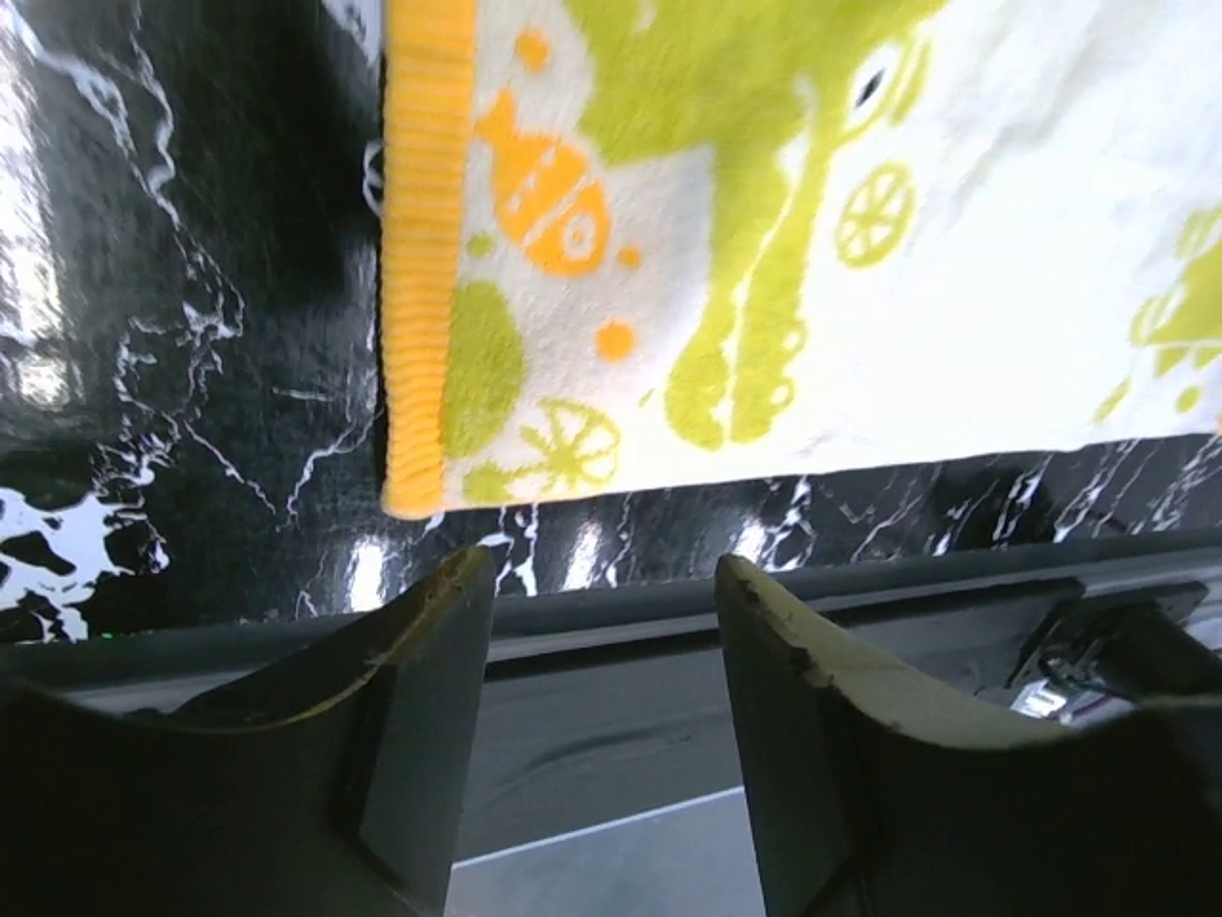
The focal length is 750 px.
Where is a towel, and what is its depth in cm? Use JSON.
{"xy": [707, 239], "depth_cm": 22.0}
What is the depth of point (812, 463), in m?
0.299
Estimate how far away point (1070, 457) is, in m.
0.385
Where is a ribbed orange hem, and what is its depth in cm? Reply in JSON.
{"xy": [430, 33], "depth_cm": 16.1}
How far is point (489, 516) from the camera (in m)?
0.248
